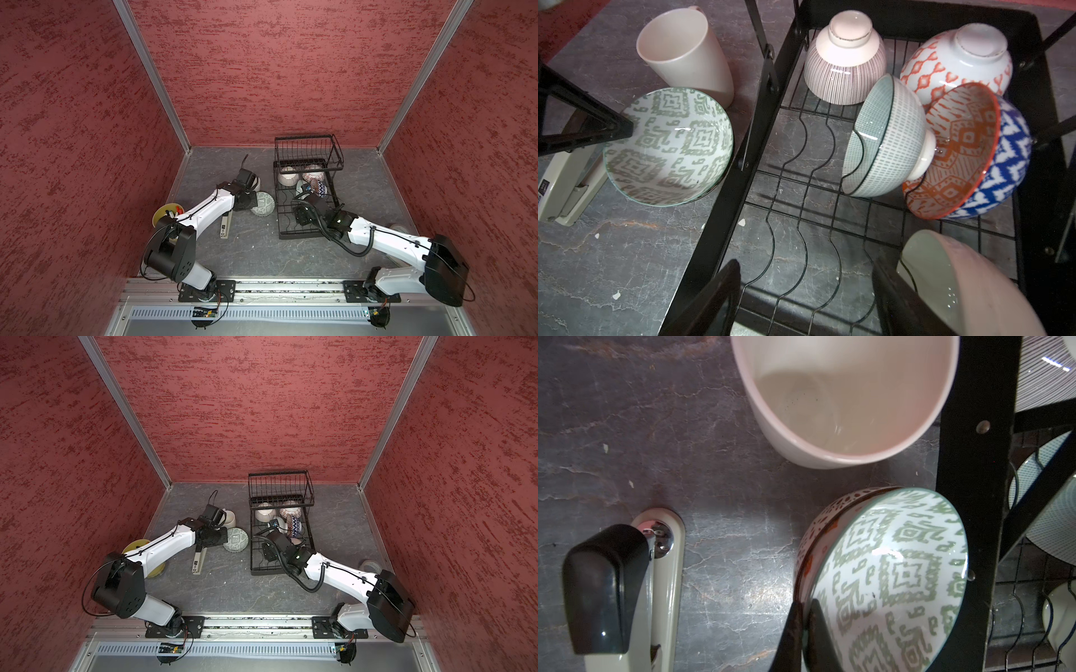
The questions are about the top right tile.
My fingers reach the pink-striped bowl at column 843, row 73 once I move 5.0 centimetres to the right, 7.6 centimetres up and 18.0 centimetres forward.
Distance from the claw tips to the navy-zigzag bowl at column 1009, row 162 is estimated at 14.5 centimetres.
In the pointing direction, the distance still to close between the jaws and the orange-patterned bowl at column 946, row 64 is 16.3 centimetres.
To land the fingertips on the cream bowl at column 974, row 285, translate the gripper 9.2 centimetres to the right, 1.2 centimetres down and 0.0 centimetres back.
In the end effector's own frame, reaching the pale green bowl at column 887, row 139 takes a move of 6.1 centimetres to the right, 4.1 centimetres up and 6.5 centimetres forward.
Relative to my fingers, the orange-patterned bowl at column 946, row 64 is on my right.
